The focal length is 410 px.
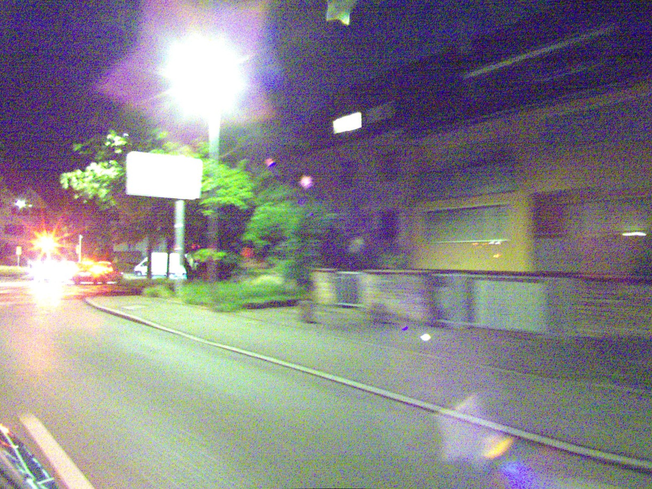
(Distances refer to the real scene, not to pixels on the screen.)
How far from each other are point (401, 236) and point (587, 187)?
24.9 ft

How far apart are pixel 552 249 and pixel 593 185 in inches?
88.2

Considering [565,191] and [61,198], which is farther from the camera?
[61,198]

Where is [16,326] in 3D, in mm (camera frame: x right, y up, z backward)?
(-6323, -1633, -8457)

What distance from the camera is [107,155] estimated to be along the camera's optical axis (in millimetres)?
20907

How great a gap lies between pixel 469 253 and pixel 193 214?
1082 cm

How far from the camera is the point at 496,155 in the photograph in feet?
51.5

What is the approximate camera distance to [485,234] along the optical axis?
14.9 m

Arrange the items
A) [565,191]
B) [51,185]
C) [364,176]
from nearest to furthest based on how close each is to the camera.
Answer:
1. [565,191]
2. [364,176]
3. [51,185]

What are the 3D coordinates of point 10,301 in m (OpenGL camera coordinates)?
(-10.33, -1.83, -13.57)

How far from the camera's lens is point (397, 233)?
22.7 m

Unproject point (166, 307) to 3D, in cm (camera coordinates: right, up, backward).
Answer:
(-433, -167, -1114)

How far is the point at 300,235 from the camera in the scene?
13278 mm

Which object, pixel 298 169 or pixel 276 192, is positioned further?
pixel 298 169

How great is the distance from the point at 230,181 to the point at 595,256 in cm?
1185

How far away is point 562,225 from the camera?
14.0 metres

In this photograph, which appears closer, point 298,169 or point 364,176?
point 364,176

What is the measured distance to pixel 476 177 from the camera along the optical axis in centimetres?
1485

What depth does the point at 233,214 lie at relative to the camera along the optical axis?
15.1 metres

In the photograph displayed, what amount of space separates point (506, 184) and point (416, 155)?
421 centimetres

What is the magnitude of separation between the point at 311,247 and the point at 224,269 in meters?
5.07

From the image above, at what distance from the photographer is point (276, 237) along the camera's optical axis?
14.2 m

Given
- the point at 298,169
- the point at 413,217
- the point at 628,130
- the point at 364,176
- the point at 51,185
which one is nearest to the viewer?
the point at 628,130
